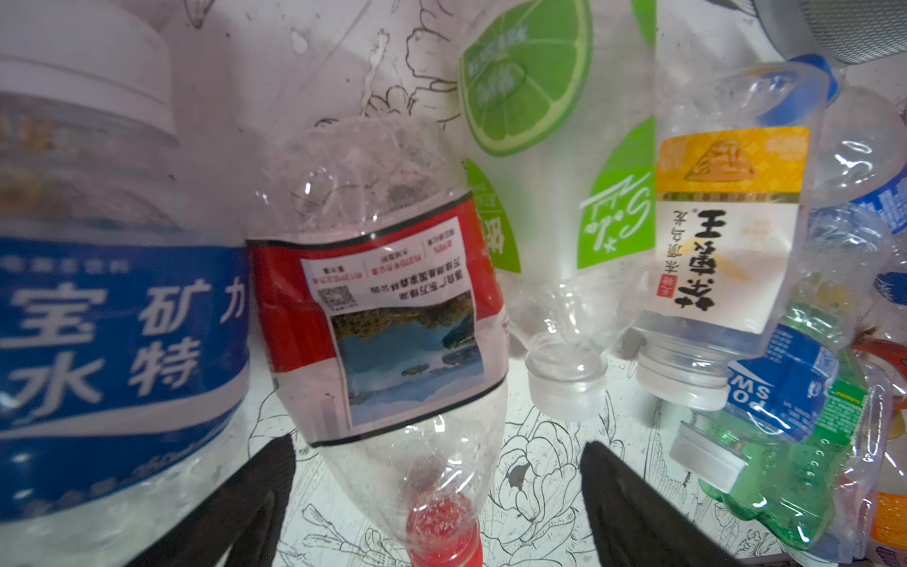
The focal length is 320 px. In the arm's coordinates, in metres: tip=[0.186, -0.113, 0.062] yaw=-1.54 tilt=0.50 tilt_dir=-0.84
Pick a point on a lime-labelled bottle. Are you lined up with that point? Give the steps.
Lime-labelled bottle: at (541, 196)
Going straight down, the gripper lands at: (391, 377)
Gap right in the image ≈ 0.030 m
Gap up in the image ≈ 0.072 m
Image right, in the arm's axes = (cos(yaw), sin(yaw)) = (cos(-1.54), sin(-1.54)) = (0.031, -1.000)
Image up, in the arm's axes = (-sin(yaw), cos(yaw)) = (1.000, 0.031)
Move = gap right × image right + gap up × image up = 0.030 × (0.031, -1.000) + 0.072 × (1.000, 0.031) = (0.073, -0.028) m
Goal = tip + move = (0.186, -0.113) + (0.073, -0.028) = (0.259, -0.141) m
Distance to move = √(0.073² + (-0.028)²) = 0.078 m
Lined up (within 0.02 m)? 0.078 ≥ 0.02, so no
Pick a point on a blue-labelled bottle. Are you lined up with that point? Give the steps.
Blue-labelled bottle: at (117, 320)
Going straight down, the gripper lands at: (391, 377)
Gap right in the image ≈ -0.067 m
Gap up in the image ≈ 0.049 m
Image right, in the arm's axes = (cos(yaw), sin(yaw)) = (cos(-1.54), sin(-1.54)) = (0.031, -1.000)
Image up, in the arm's axes = (-sin(yaw), cos(yaw)) = (1.000, 0.031)
Move = gap right × image right + gap up × image up = -0.067 × (0.031, -1.000) + 0.049 × (1.000, 0.031) = (0.047, 0.069) m
Goal = tip + move = (0.186, -0.113) + (0.047, 0.069) = (0.233, -0.044) m
Distance to move = √(0.047² + 0.069²) = 0.083 m
Lined up (within 0.02 m)? 0.083 ≥ 0.02, so no
